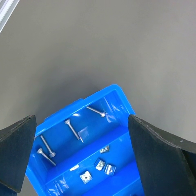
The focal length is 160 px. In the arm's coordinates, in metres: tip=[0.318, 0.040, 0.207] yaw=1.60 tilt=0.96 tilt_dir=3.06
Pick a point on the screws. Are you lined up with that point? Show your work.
Screws: pixel (72, 128)
Where the gripper would land if lowered straight down: (71, 115)
Gap right in the image ≈ 0.007 m
Gap up in the image ≈ -0.028 m
Image right, in the arm's axes = (cos(yaw), sin(yaw)) = (cos(1.60), sin(1.60)) = (-0.029, 1.000)
Image up, in the arm's axes = (-sin(yaw), cos(yaw)) = (-1.000, -0.029)
Move = gap right × image right + gap up × image up = 0.007 × (-0.029, 1.000) + (-0.028) × (-1.000, -0.029) = (0.028, 0.008) m
Target = tip + move = (0.318, 0.040) + (0.028, 0.008) = (0.346, 0.048) m
Length of the move = √(0.028² + 0.008²) = 0.029 m
Lined up (within 0.02 m)? 0.029 ≥ 0.02, so no
